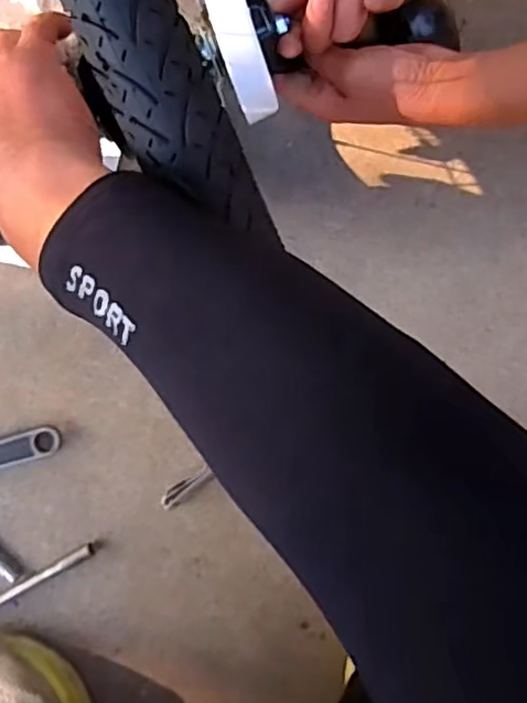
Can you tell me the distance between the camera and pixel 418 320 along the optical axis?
0.59m

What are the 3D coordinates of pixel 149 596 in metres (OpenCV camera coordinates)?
(-0.099, 0.206, 0.632)

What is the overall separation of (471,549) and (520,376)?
43.1 centimetres

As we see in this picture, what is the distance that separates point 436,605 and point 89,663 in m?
0.53

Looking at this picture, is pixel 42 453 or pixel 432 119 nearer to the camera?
pixel 432 119

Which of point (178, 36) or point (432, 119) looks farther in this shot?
point (432, 119)

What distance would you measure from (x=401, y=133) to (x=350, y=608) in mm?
474

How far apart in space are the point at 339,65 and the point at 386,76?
1.29 inches

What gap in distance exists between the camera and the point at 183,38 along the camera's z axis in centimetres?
26.6

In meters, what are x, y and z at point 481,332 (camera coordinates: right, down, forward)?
(0.187, -0.019, 0.583)

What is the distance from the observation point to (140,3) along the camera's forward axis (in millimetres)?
250

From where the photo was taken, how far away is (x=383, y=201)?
0.58 m

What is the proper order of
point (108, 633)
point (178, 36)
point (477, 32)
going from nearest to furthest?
point (178, 36) < point (477, 32) < point (108, 633)

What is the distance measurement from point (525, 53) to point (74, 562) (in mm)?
537

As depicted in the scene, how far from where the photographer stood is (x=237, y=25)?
1.205ft

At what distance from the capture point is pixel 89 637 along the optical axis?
63.6 cm

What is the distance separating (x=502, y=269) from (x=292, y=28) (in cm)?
29.2

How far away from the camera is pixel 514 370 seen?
589mm

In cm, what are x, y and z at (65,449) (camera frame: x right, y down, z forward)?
(-17.5, 8.2, 61.9)

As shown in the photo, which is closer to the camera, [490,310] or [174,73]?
[174,73]

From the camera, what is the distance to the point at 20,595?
63.3cm

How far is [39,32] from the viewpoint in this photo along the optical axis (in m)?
0.33

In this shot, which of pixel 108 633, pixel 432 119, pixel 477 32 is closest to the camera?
pixel 432 119
